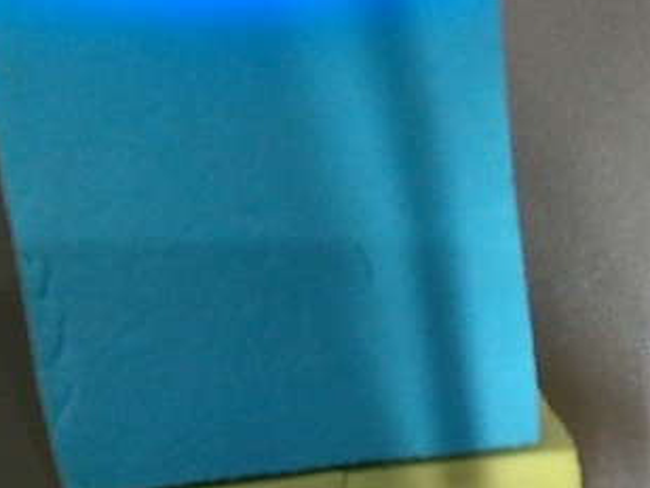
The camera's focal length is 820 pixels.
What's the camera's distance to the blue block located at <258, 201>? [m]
0.094 m

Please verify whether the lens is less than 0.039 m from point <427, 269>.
nope

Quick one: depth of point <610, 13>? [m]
0.142 m

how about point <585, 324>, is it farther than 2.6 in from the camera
yep

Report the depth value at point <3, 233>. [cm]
16.0 cm

